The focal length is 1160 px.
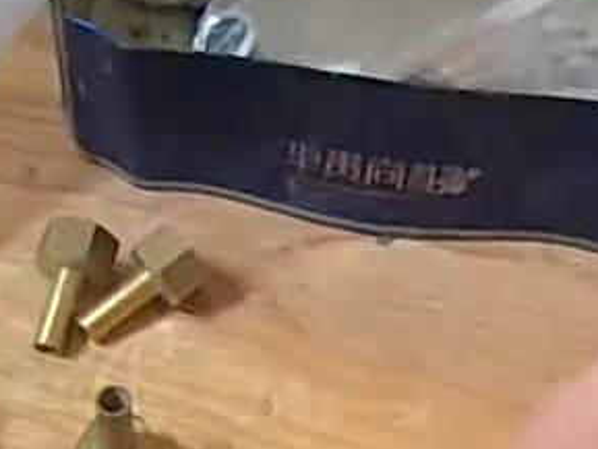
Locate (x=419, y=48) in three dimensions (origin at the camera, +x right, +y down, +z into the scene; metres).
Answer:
(0.038, -0.056, 0.377)

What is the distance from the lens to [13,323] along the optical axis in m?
0.366

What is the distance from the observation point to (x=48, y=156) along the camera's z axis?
1.379 feet

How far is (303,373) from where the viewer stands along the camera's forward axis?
36.2cm

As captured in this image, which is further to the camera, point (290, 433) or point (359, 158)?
point (359, 158)

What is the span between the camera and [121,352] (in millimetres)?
364

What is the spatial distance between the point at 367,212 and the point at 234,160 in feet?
0.159

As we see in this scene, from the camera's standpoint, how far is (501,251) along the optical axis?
403 mm

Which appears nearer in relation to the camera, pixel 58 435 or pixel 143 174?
pixel 58 435

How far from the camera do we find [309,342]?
1.214 ft

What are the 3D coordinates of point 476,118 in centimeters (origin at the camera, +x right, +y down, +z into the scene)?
(5.6, -3.3, 37.5)

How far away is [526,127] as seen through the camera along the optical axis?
37.8cm

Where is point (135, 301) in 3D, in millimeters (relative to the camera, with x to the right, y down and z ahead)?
(-52, 24, 364)

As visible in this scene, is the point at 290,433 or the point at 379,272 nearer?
the point at 290,433

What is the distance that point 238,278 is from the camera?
1.261 feet

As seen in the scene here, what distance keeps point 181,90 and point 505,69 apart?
10.7 centimetres

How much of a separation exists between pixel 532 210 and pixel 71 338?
156 millimetres

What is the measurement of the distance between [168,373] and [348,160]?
0.092 m

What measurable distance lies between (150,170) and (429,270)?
0.103m

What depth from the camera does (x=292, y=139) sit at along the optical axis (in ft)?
1.258

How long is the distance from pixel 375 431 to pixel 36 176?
0.153 m
